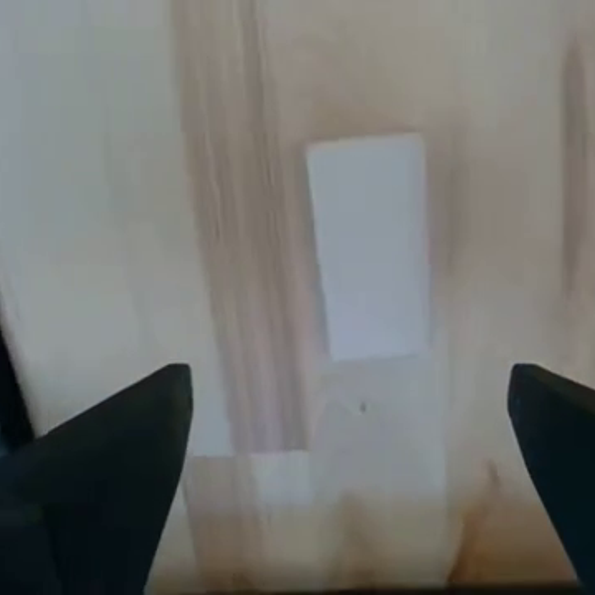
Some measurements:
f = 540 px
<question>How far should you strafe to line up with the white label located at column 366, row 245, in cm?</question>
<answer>right 0.5</answer>
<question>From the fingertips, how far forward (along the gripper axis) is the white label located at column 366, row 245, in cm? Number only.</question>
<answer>5.0</answer>
